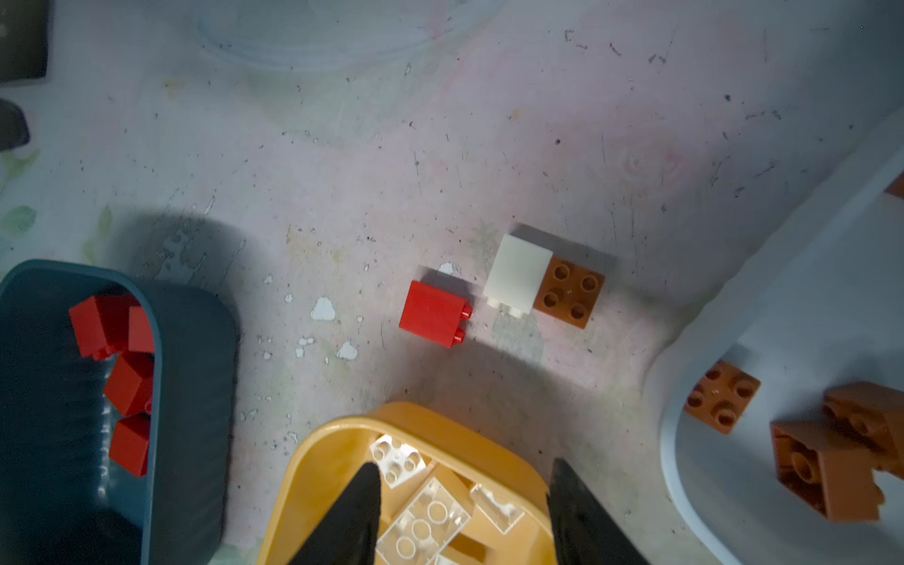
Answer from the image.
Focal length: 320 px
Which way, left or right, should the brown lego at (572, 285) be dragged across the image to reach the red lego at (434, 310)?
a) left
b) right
a

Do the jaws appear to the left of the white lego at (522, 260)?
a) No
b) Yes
b

